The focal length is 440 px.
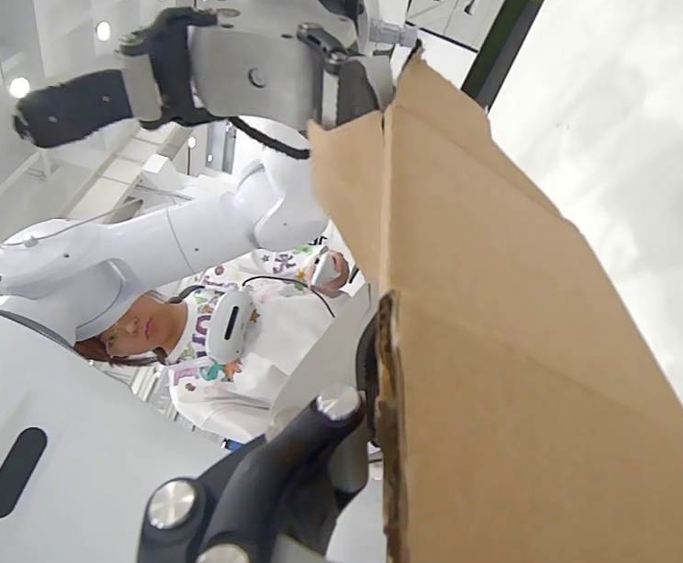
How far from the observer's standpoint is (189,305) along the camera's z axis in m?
1.022

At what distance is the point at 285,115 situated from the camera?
20.1 cm

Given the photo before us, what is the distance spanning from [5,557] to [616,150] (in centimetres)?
55.8

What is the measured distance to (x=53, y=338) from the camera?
0.476 m

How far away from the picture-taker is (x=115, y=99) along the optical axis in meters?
0.179

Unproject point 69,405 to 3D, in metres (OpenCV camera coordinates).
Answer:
(-0.237, 0.107, 0.415)

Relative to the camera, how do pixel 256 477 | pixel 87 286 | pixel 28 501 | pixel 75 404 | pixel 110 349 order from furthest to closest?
pixel 110 349 → pixel 87 286 → pixel 75 404 → pixel 28 501 → pixel 256 477

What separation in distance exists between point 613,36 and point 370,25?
9.23 inches

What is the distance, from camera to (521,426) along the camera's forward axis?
63 millimetres

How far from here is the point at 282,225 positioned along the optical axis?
0.500m

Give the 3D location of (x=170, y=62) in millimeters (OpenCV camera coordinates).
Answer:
(-70, -91, 186)

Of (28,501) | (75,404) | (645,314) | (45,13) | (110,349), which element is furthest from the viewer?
(45,13)

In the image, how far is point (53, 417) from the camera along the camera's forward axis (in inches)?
15.81

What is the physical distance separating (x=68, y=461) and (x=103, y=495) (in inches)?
1.61

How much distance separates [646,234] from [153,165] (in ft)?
19.463

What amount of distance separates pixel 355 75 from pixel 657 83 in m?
0.243

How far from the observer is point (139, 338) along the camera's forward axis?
3.066ft

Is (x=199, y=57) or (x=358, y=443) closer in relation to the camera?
(x=358, y=443)

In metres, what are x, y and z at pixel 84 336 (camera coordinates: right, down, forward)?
(-0.309, 0.063, 0.573)

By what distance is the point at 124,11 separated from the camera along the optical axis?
5086mm

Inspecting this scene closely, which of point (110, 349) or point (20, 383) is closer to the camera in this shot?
point (20, 383)

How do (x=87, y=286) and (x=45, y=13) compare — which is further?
(x=45, y=13)

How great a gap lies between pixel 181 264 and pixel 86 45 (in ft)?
18.210
